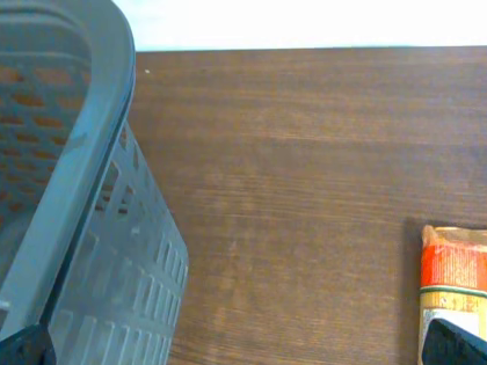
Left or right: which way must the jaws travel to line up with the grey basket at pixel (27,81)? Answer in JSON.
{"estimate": "left"}
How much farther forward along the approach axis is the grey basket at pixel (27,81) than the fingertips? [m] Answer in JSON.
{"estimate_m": 0.187}
